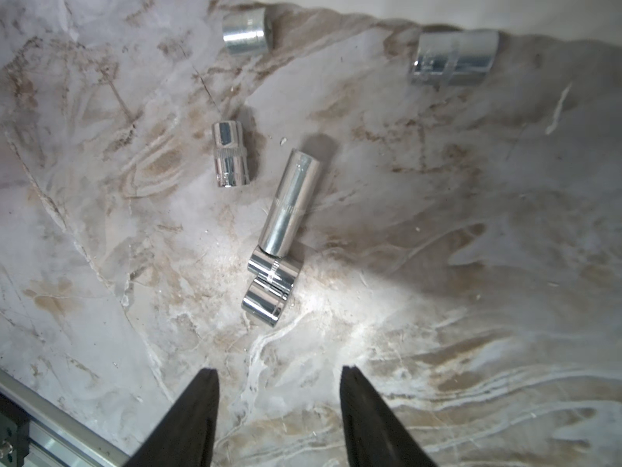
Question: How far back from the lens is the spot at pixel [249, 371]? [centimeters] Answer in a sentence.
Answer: In camera coordinates, the spot at pixel [249, 371] has a depth of 16.6 cm.

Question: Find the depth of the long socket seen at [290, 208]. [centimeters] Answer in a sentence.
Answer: From where the picture was taken, the long socket seen at [290, 208] is about 12.6 cm away.

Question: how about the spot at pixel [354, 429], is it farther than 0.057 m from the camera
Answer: yes

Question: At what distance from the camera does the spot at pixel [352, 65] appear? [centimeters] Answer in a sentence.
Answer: The camera is separated from the spot at pixel [352, 65] by 12.0 cm.

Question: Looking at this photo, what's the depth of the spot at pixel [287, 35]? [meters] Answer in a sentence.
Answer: Along the camera's viewing axis, the spot at pixel [287, 35] is 0.121 m out.

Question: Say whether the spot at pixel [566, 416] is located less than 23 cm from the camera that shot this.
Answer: yes

